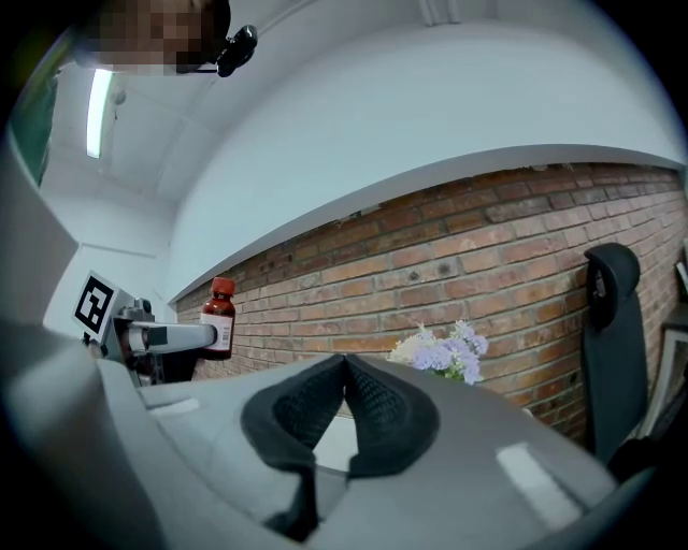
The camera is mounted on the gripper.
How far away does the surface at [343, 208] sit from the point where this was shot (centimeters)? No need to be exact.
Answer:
46 cm
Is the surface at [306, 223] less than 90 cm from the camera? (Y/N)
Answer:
Y
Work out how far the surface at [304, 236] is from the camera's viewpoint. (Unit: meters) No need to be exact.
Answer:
0.63 m
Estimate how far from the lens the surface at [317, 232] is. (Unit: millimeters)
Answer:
607 mm
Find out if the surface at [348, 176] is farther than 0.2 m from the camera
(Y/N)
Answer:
Y
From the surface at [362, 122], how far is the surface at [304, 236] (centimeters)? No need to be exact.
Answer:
45 cm
